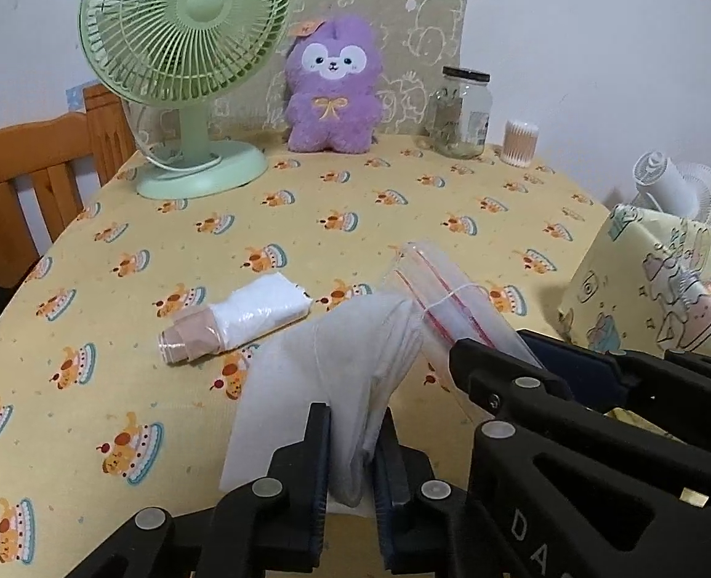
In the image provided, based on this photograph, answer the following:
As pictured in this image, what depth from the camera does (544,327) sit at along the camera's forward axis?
24.6 cm

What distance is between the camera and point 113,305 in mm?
239

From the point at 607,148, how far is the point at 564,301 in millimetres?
693

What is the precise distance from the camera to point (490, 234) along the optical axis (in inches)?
13.71

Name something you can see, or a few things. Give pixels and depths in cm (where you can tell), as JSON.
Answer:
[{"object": "green fan", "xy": [188, 47], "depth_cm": 26.4}, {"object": "purple plush", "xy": [333, 84], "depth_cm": 46.7}, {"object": "cotton swab tub", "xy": [521, 143], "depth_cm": 53.6}, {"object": "zip bag", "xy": [456, 293], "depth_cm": 14.7}, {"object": "glass jar", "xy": [465, 112]}, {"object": "yellow tablecloth", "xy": [108, 380], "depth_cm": 18.6}]

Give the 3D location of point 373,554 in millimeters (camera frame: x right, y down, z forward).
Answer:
(8, 108, 127)

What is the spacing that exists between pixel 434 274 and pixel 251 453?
0.10 metres

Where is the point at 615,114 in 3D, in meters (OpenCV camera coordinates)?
(0.565, -0.393, 0.620)

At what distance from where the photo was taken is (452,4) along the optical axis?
0.49 m

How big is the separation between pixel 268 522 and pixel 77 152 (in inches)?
27.57

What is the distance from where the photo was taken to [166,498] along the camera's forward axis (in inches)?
5.40

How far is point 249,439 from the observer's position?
0.12 metres

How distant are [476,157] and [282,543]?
59.9cm

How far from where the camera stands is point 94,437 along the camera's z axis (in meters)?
0.15

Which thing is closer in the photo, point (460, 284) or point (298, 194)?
point (460, 284)

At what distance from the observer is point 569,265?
12.45 inches

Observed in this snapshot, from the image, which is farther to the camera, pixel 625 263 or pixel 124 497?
pixel 625 263

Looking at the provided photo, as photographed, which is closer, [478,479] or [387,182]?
[478,479]
